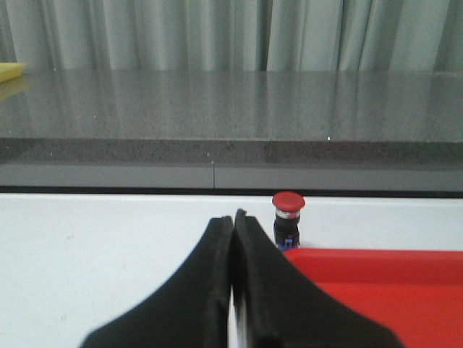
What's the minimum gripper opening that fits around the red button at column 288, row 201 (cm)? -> 3.8cm or so.
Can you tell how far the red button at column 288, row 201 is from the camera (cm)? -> About 41.6cm.
